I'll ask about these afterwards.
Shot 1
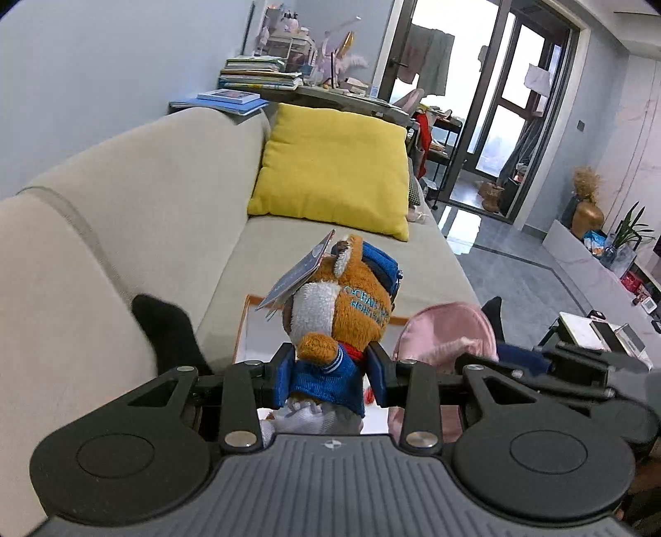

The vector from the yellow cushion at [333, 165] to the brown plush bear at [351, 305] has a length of 0.77 m.
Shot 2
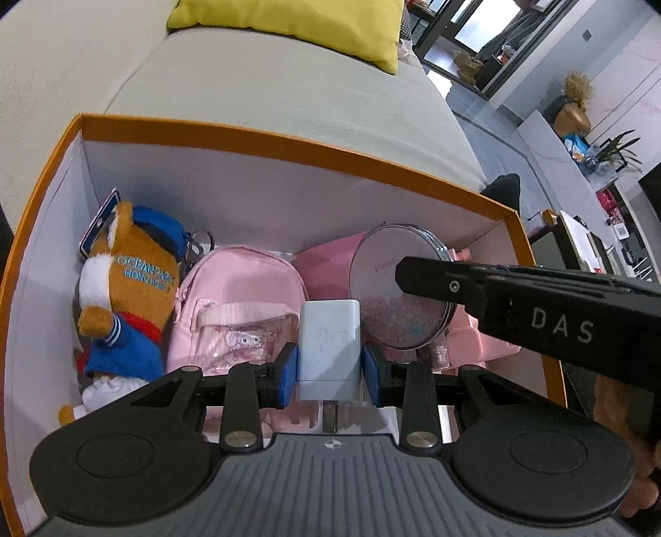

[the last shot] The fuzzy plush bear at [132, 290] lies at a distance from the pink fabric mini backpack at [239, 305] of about 0.06 m.
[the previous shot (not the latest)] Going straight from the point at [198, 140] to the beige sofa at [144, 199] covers 0.24 m.
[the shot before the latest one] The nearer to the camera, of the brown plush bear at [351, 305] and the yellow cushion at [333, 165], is the brown plush bear.
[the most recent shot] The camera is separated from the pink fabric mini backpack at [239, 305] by 0.17 m.
